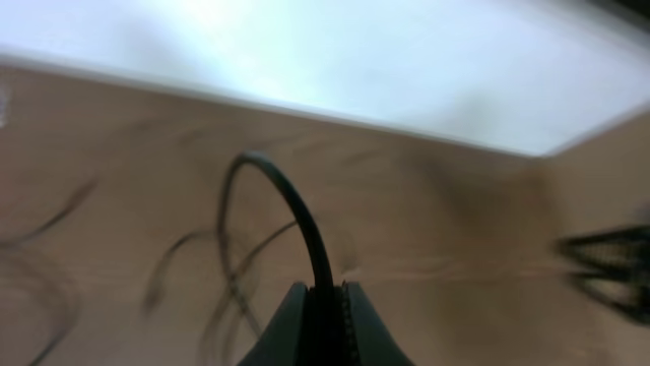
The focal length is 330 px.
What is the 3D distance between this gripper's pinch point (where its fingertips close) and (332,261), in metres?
0.498

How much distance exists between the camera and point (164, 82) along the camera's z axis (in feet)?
1.904

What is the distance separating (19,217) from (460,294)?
2.420 feet

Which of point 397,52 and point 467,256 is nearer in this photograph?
point 397,52

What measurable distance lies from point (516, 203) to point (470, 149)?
18.3cm

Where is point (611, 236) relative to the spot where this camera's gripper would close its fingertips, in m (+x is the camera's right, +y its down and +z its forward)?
(0.306, 0.023, 0.255)

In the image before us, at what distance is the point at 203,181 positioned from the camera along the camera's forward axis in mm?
543

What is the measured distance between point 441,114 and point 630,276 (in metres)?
0.499

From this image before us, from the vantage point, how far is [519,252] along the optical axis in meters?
0.789

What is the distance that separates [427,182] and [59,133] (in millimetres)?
683

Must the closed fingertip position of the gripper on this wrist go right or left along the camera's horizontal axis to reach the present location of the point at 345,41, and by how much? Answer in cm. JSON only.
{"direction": "right", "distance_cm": 3.1}

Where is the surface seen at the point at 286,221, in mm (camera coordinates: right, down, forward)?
(-70, 66, 577)

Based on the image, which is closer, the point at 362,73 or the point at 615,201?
the point at 362,73

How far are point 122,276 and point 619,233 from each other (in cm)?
60.4

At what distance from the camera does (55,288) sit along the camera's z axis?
41.3 cm

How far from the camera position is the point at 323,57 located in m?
0.565

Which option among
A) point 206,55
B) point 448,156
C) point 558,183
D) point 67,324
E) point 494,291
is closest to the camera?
point 67,324

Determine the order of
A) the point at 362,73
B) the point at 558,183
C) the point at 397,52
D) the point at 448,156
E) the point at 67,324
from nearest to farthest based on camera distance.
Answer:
1. the point at 67,324
2. the point at 397,52
3. the point at 362,73
4. the point at 448,156
5. the point at 558,183

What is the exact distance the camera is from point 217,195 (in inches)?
21.40

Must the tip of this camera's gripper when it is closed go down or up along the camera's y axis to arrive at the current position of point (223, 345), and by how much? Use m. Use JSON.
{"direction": "down", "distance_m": 0.195}

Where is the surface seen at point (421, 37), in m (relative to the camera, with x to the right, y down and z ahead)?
(0.158, -0.244, 0.549)

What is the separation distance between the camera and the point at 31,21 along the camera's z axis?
1.493ft

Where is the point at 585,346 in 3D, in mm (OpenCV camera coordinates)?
(599, 377, 758)

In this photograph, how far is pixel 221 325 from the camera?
473mm

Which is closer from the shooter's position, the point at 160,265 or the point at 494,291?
the point at 160,265

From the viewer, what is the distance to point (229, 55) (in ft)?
1.773

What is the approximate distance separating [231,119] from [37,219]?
31.9 centimetres
